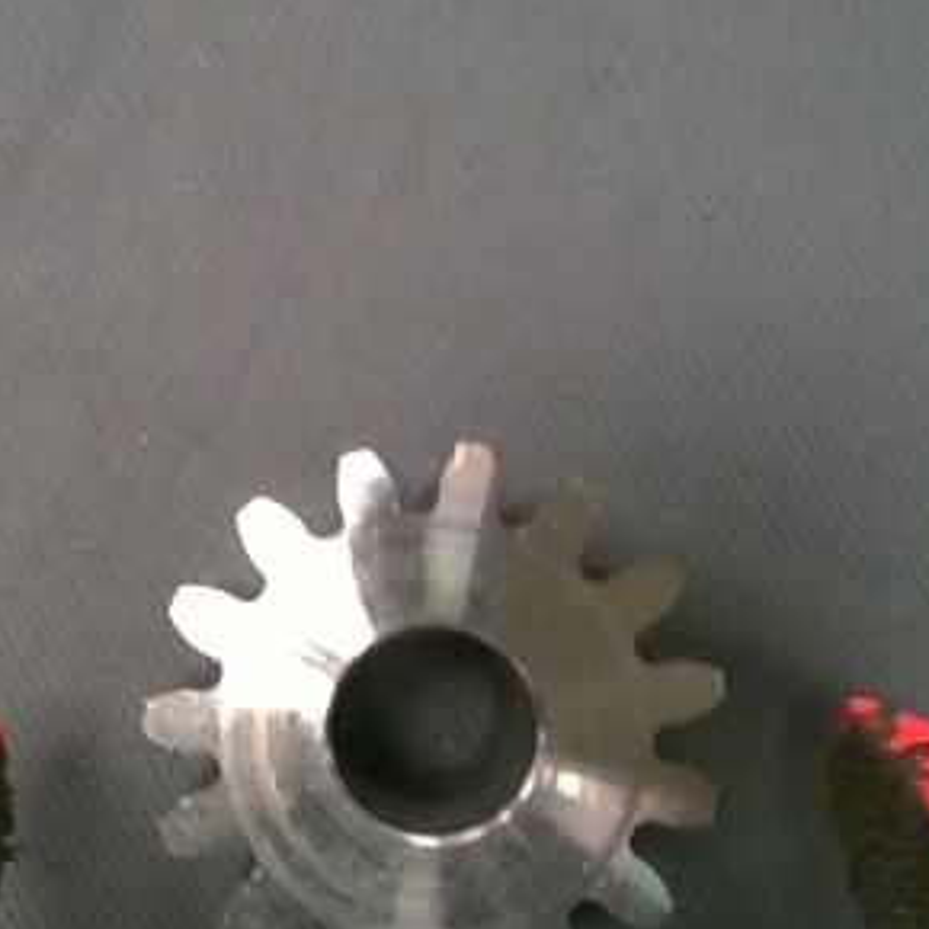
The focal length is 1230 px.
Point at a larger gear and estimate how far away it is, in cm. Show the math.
Pixel: (446, 869)
Opposite edges: (175, 621), (628, 832)
Size in pixels = √((628 - 175)² + (832 - 621)²) = 500 px
True size ≈ 4.2 cm
Distance = focal length · true size / size in pixels = 1230 · 4.2 / 500 = 10.3 cm
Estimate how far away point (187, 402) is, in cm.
11.2
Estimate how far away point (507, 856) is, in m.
0.10
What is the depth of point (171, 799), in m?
0.11
